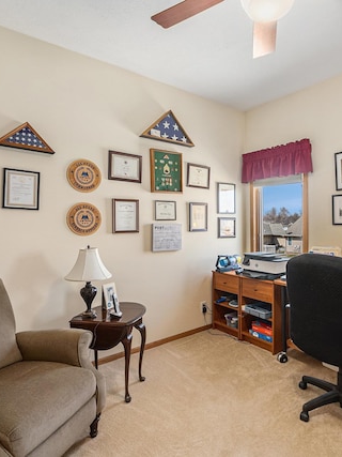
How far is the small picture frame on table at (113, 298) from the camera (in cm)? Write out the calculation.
Edge pixels: (106, 283), (113, 317)
Physical span ≈ 27.2 cm
Span in the image = sqrt((113 - 106)^2 + (317 - 283)^2) = 35 px
Focal length ≈ 280 px
Depth = focal length * physical span / span in the image = 280 * 27.2 / 35 = 217.6 cm
